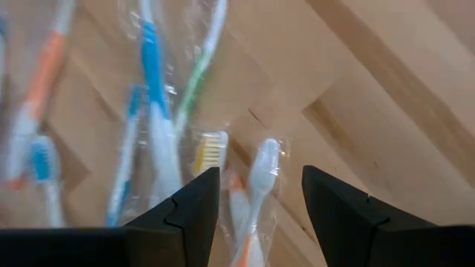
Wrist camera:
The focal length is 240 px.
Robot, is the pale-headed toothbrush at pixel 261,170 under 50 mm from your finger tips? Yes.
